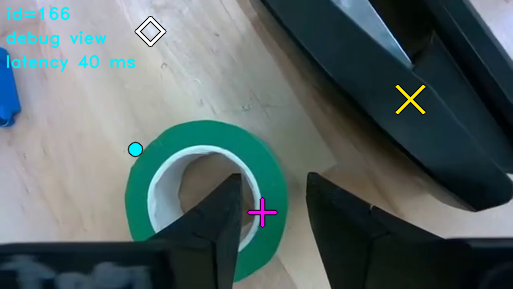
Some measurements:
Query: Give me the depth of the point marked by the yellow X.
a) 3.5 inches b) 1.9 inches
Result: a
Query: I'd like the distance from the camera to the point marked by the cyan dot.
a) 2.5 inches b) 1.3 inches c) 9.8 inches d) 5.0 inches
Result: d
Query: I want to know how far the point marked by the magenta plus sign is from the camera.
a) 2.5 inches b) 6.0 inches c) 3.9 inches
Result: c
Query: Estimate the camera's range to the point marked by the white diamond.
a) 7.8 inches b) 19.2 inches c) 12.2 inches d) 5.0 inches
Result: d
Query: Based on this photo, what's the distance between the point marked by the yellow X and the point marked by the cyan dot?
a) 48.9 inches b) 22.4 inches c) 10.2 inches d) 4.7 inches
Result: d
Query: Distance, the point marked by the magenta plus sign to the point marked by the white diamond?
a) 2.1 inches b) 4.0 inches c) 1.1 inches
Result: b
